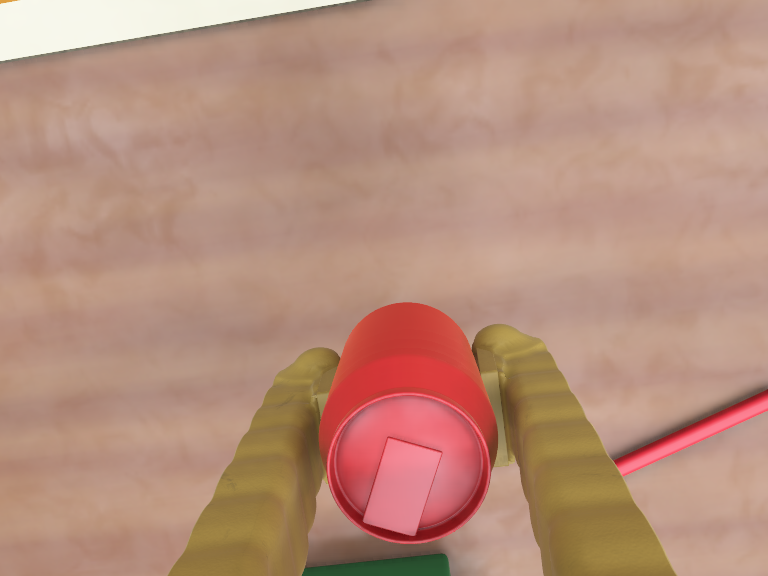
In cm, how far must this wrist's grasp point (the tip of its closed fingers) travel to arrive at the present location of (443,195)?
16.2

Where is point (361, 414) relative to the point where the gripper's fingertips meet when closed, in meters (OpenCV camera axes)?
(-0.016, -0.009, -0.082)

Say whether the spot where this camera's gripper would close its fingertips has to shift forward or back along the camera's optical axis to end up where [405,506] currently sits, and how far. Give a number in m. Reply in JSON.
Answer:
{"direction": "back", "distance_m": 0.079}

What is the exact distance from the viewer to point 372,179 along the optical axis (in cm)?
36.0

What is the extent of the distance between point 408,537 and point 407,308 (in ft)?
0.260

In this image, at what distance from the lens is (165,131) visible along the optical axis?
36.1cm

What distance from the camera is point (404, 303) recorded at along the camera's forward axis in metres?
0.217

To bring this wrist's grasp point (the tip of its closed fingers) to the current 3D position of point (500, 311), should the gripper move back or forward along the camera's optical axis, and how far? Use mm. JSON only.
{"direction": "forward", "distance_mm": 140}

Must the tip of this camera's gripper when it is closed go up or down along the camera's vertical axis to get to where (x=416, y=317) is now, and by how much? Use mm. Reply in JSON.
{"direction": "up", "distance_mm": 30}

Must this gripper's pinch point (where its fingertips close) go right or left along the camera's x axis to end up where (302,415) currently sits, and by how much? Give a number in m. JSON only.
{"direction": "left", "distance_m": 0.036}

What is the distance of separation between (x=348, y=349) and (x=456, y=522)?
0.064 meters

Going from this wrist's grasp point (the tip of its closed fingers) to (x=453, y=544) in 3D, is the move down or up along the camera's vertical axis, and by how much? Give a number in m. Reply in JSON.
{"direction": "down", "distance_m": 0.128}

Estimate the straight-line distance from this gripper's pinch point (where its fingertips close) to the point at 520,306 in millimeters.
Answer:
159

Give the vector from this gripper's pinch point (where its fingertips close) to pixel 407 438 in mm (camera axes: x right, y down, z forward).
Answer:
(-5, -3, -81)

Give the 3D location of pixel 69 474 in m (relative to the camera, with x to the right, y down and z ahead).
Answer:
(-0.206, 0.122, 0.403)

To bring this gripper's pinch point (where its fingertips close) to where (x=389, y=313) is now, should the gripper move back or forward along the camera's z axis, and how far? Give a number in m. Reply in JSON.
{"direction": "back", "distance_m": 0.024}

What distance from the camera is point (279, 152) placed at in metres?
0.360

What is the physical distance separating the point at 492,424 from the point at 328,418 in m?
0.042

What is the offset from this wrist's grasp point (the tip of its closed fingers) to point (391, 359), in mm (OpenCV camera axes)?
(-9, -21, -73)

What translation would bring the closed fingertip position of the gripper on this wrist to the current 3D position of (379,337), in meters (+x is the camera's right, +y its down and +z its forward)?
(-0.012, -0.025, -0.050)
